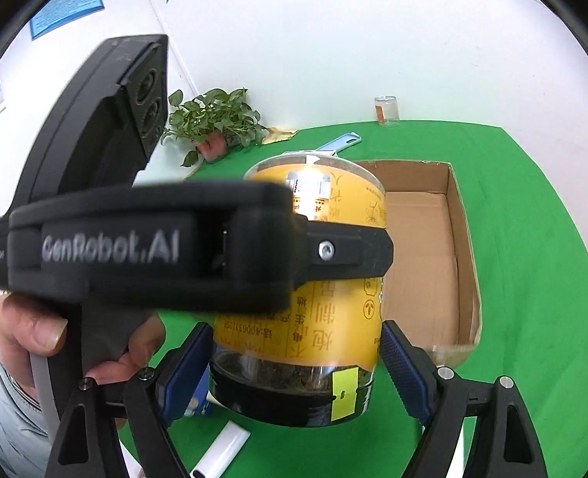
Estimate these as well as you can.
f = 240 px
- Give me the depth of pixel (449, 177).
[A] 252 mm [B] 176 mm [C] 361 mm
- C
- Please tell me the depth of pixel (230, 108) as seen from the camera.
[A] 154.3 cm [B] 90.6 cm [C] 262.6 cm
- B
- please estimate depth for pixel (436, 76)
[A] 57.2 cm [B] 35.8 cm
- A
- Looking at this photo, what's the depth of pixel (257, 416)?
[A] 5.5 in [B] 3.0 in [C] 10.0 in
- B
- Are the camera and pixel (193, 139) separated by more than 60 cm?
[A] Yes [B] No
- A
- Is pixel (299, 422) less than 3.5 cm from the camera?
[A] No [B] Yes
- A
